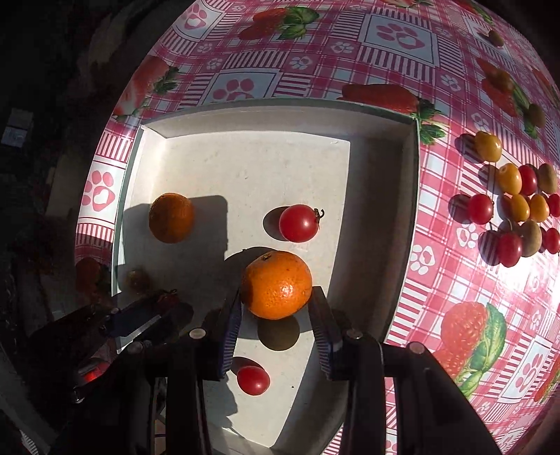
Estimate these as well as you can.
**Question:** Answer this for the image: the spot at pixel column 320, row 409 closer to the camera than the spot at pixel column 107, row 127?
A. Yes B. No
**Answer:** A

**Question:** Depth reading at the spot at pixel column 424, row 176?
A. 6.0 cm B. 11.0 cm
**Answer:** B

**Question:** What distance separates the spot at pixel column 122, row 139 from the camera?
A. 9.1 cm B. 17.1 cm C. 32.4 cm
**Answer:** B

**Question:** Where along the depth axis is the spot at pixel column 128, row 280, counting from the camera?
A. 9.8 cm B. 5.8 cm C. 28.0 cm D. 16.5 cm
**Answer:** D

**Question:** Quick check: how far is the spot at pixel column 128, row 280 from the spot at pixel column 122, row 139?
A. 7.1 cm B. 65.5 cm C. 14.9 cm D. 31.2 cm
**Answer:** C

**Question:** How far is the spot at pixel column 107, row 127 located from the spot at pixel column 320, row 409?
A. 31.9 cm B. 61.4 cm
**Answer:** A

